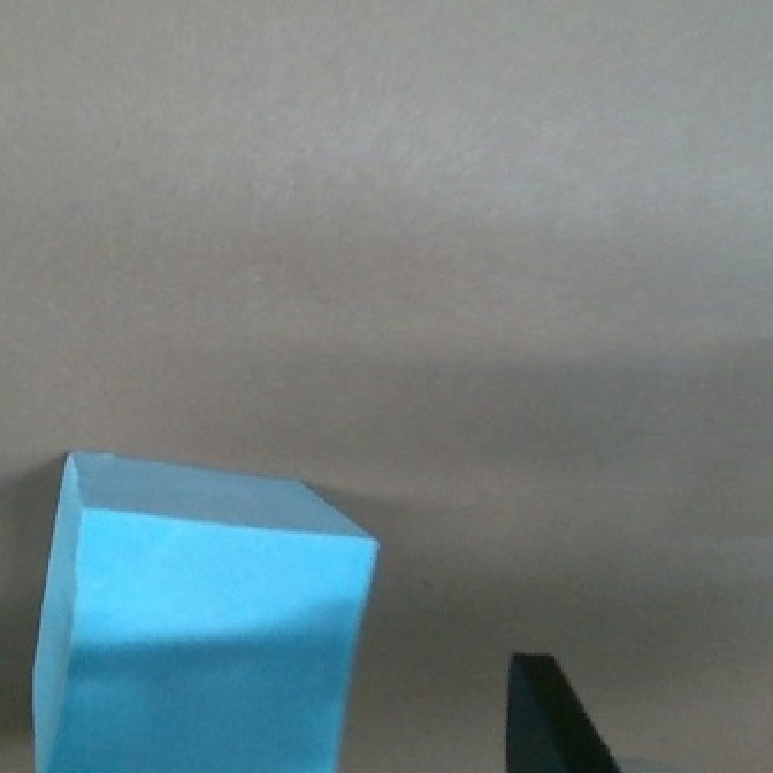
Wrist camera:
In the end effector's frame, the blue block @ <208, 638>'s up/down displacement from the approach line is 15 millimeters up.
